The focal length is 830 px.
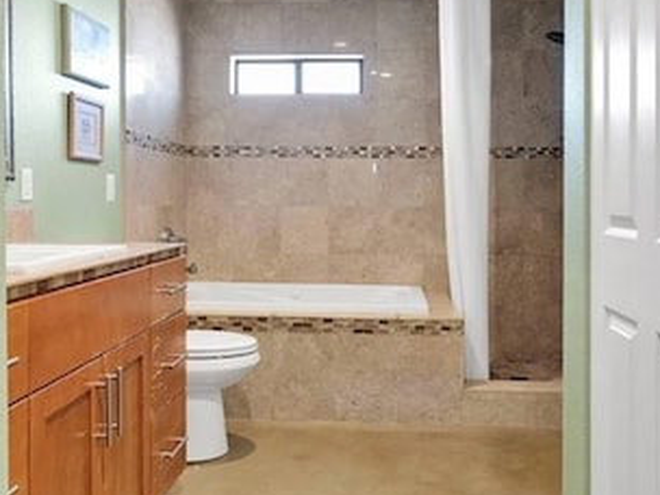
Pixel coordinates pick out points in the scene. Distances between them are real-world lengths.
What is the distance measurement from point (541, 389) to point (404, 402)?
624 mm

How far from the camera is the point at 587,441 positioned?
6.69ft

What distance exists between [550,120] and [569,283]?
9.29 feet

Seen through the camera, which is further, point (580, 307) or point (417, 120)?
point (417, 120)

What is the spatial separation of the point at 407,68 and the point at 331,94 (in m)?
0.47

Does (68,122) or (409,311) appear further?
(409,311)

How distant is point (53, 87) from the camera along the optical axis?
306 cm

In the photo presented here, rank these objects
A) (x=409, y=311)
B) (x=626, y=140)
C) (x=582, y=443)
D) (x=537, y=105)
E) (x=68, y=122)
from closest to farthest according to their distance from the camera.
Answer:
(x=626, y=140)
(x=582, y=443)
(x=68, y=122)
(x=409, y=311)
(x=537, y=105)

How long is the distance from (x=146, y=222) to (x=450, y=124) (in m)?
1.59

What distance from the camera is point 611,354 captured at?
181cm

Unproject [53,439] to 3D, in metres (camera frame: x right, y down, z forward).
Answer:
(-0.56, 0.39, 1.67)

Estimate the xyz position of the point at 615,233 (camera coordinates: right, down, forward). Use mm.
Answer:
(613, -30, 1776)

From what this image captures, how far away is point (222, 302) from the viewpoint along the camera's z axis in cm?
422

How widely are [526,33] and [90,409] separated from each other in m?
3.75

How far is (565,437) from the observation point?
220cm

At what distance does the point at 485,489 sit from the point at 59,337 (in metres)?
1.80

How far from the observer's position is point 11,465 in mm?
1487

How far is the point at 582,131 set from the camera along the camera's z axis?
205 cm

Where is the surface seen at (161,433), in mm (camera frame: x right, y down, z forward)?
(-499, 551, 2440)

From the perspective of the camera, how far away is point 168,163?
456 cm

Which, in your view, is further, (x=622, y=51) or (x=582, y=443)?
(x=582, y=443)

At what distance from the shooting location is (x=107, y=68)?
11.8 feet

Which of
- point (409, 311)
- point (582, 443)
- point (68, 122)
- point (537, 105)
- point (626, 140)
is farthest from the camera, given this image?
point (537, 105)
